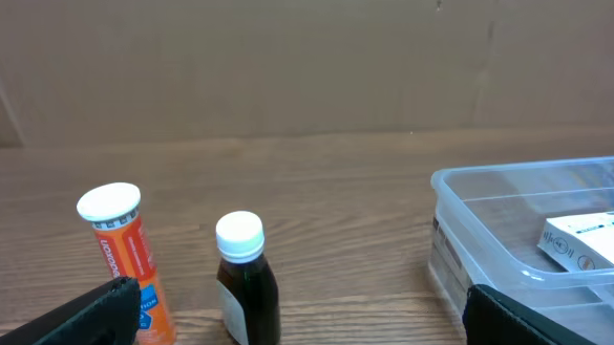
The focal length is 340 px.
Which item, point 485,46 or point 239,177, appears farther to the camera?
point 485,46

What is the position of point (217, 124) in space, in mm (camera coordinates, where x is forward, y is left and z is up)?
(596, 156, 84)

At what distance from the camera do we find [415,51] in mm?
576

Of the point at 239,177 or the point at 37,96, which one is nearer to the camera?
the point at 239,177

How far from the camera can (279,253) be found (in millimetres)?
352

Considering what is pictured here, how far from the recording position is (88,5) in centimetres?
49.1

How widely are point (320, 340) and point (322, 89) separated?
0.423 m

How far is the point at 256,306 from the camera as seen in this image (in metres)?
0.223

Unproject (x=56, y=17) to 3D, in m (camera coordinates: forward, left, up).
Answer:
(0.493, 0.369, 0.228)

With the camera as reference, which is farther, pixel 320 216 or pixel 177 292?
pixel 320 216

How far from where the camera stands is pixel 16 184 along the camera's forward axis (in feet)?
1.550

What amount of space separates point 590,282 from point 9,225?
549 millimetres

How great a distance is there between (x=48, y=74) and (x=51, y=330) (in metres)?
0.617

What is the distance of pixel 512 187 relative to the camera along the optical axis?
12.40 inches

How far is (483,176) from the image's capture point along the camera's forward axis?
0.301 m

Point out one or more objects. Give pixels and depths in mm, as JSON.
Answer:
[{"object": "tube", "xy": [122, 265], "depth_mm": 203}, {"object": "bottle", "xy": [248, 292], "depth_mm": 220}]

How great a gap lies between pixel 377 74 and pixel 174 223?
0.405 m

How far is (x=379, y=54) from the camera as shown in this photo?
57.1 centimetres
